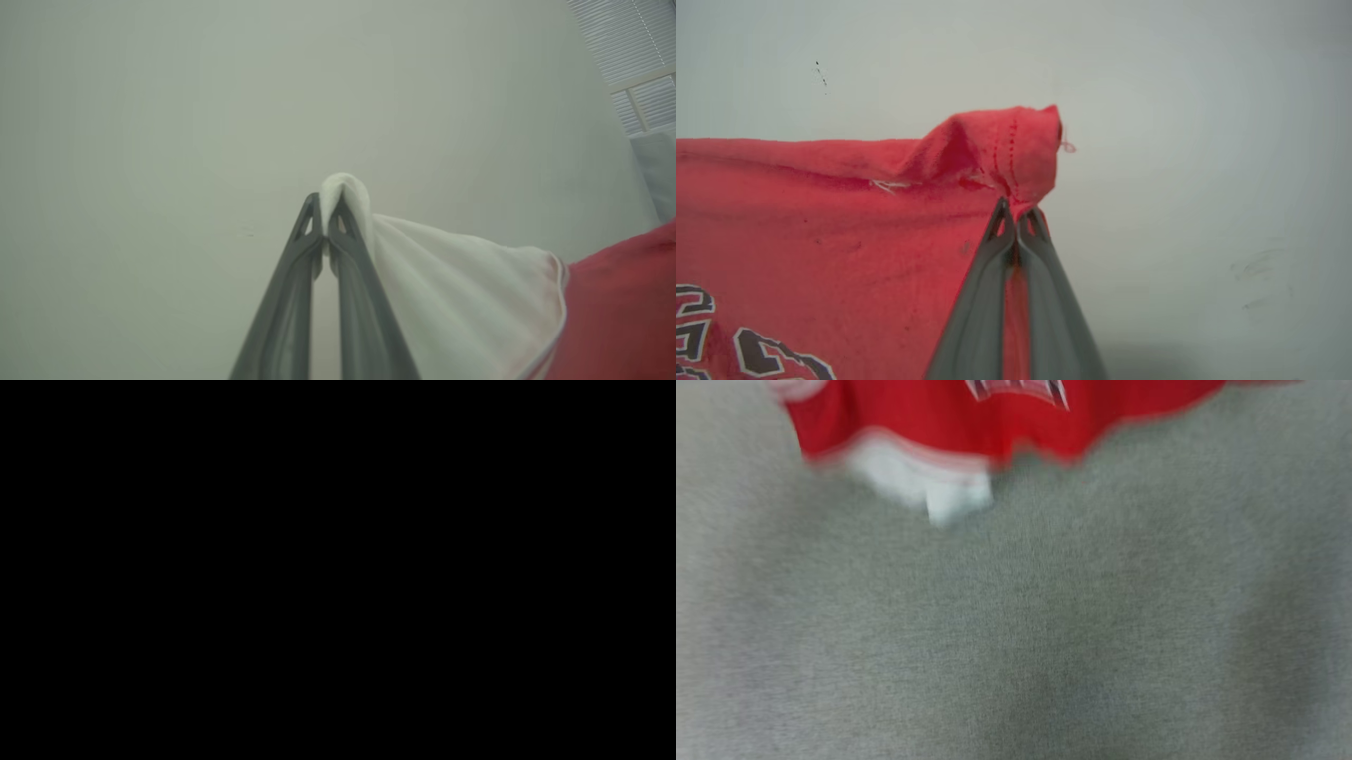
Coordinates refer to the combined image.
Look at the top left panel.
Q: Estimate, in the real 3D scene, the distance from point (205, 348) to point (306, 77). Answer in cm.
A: about 39.8 cm
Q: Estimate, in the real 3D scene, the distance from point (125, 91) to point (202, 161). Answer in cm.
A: about 13.0 cm
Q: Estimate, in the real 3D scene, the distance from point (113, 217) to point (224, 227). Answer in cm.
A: about 12.5 cm
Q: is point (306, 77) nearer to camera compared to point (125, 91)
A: no
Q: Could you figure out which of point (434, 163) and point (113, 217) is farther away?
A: point (434, 163)
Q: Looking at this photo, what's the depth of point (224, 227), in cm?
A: about 33.5 cm
